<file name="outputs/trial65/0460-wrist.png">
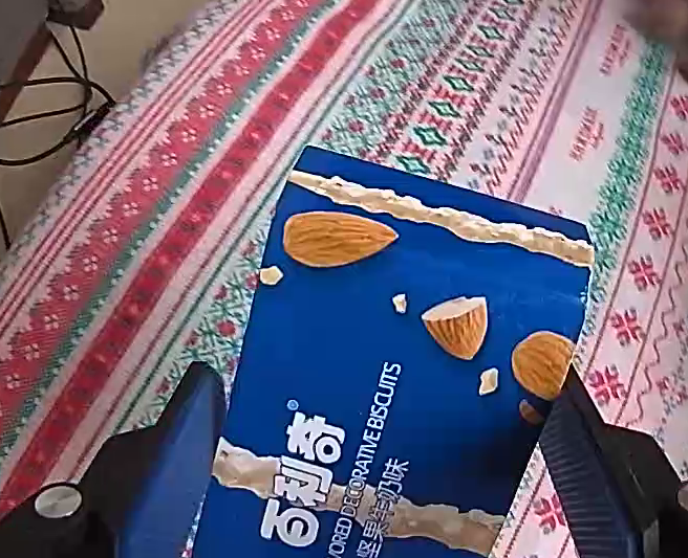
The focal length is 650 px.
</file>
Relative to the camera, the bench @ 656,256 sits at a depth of 10.9 inches.
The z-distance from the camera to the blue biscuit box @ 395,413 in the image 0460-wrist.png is 4.2 inches.
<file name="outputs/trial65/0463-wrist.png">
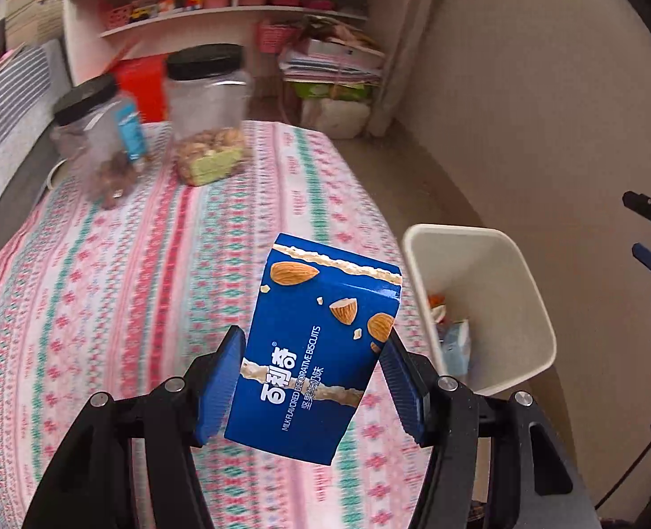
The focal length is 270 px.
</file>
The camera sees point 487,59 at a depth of 19.2 inches.
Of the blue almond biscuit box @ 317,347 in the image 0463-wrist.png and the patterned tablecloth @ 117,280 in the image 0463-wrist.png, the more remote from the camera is the patterned tablecloth.
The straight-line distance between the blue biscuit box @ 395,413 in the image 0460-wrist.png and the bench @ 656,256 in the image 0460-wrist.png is 8.8 inches.
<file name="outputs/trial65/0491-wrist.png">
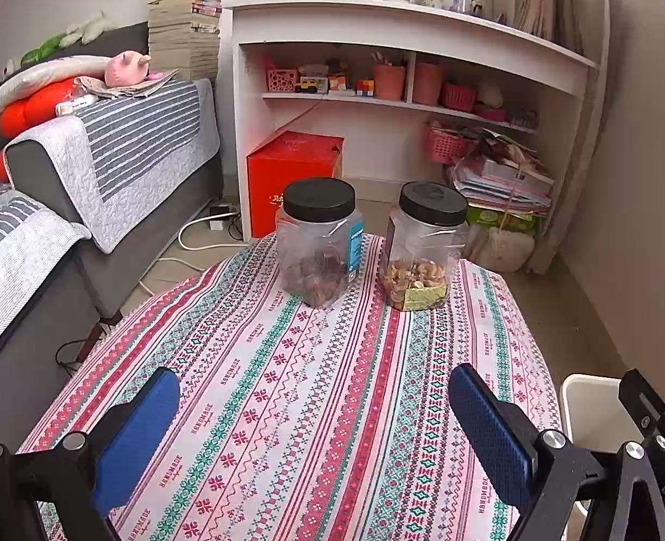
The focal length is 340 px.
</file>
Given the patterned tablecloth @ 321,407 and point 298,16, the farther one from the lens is point 298,16.
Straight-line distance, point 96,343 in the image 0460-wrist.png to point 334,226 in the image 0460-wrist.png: 7.1 inches.
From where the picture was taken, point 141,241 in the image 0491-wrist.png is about 32.0 inches away.
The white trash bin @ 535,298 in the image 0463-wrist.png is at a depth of 12.7 inches.
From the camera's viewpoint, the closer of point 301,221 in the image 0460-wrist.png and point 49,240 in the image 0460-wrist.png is point 301,221 in the image 0460-wrist.png.
